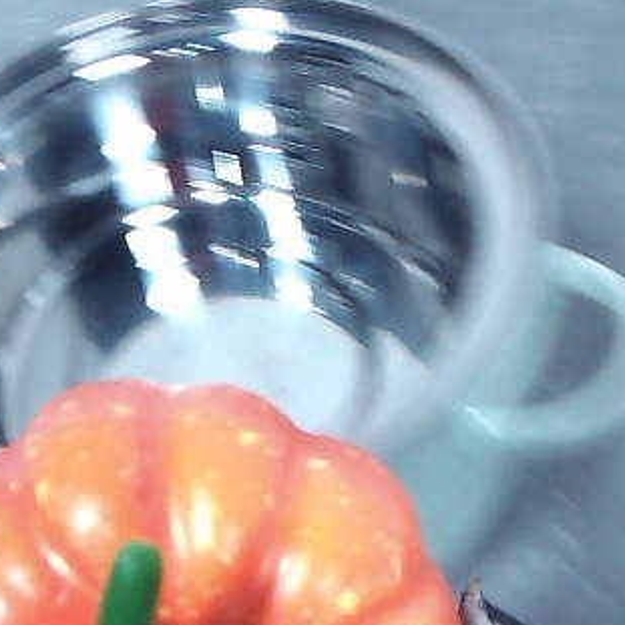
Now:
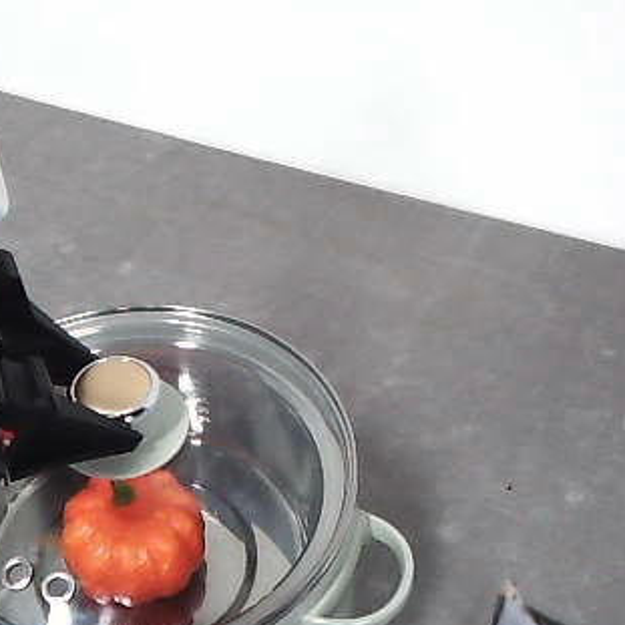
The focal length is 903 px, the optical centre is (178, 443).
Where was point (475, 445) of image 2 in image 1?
out of view
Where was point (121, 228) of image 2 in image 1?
out of view
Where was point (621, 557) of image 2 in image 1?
out of view
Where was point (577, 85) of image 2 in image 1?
out of view
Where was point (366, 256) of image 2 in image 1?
out of view
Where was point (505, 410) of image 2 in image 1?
out of view
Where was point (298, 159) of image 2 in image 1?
out of view
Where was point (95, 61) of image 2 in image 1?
out of view
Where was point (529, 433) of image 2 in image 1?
out of view
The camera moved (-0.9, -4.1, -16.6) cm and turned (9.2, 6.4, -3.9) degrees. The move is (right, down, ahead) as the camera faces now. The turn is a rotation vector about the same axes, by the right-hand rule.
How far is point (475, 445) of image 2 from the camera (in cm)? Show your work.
Same point in image 1: out of view, so can't triangulate
Depth by eye ≈ 64.8 cm
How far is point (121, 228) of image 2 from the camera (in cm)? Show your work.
Same point in image 1: out of view, so can't triangulate
Depth by eye ≈ 83.8 cm
